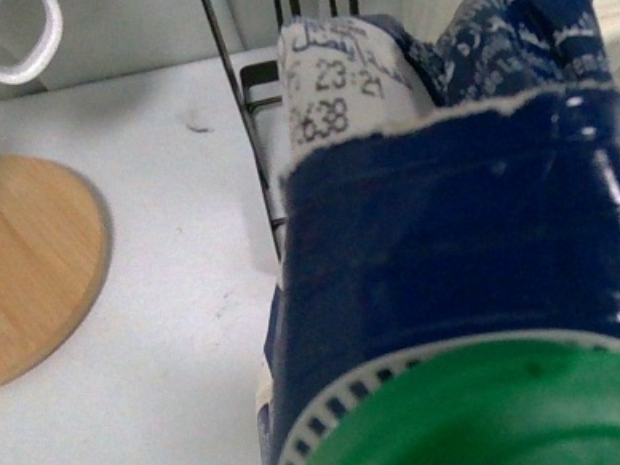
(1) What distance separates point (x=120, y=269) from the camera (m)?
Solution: 0.307 meters
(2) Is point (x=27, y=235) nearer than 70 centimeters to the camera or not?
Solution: Yes
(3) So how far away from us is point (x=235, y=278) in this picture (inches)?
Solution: 11.7 inches
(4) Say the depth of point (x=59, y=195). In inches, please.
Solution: 12.6 inches
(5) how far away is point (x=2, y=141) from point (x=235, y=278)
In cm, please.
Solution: 16.0 centimeters
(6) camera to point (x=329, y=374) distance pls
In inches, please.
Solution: 2.4 inches
